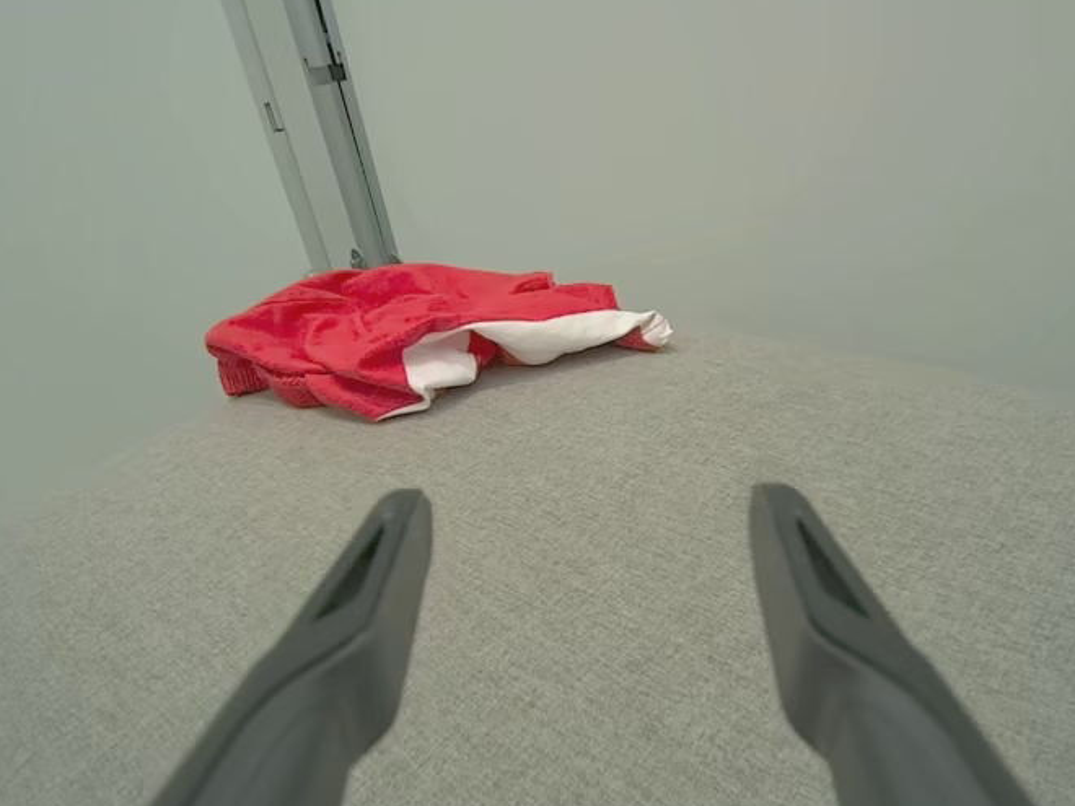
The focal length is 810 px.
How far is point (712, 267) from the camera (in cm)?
81.8
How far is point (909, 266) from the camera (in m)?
0.681
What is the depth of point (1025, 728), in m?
0.212
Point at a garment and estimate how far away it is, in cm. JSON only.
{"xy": [455, 324], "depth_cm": 42.6}
